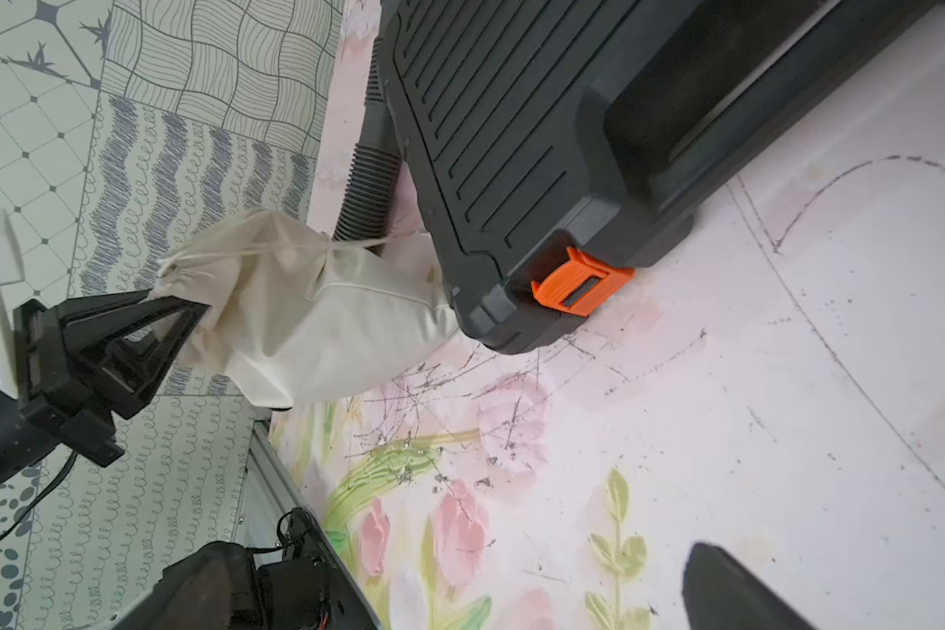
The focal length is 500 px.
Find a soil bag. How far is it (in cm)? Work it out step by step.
Location: (315, 313)
Edge pixels: (272, 210), (333, 399)
Apparent size = sqrt((333 - 272)**2 + (399 - 210)**2) = 199 px
Real size ~ 14.4 cm
Distance from the camera = focal length * real size / apparent size = 500 * 14.4 / 199 = 36.2 cm
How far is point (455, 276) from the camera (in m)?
0.30
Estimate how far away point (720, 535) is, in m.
0.24
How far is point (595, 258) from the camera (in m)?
0.24
